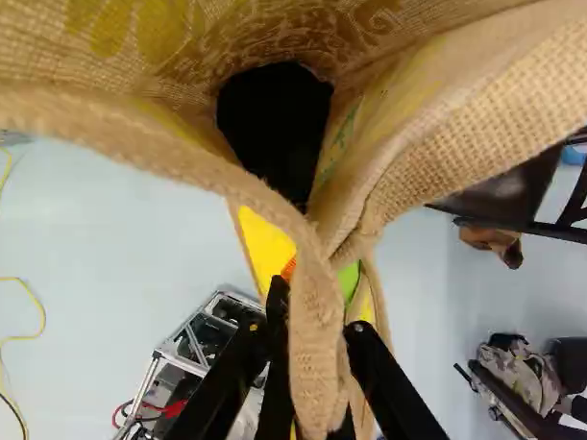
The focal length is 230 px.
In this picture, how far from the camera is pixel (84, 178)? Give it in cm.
About 119.2 centimeters.
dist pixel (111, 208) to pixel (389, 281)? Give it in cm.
About 147.2 centimeters.
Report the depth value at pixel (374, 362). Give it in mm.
About 101 millimeters.
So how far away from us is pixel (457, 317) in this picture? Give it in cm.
About 118.2 centimeters.
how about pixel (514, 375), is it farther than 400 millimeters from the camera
Yes.
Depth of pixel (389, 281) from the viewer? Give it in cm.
About 117.4 centimeters.
